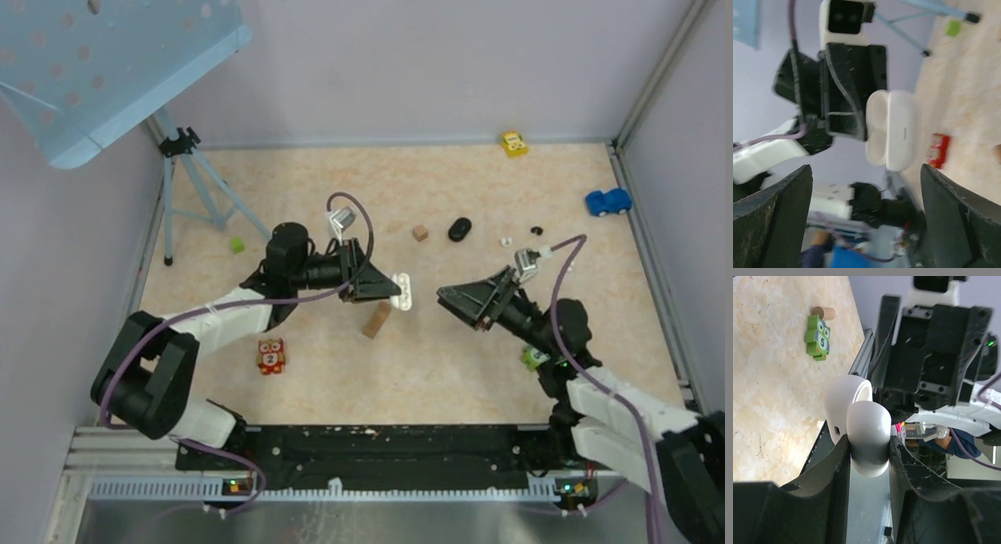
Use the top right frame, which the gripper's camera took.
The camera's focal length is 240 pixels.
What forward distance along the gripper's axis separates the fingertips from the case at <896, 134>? roughly 1.5 in
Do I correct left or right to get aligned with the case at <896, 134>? right
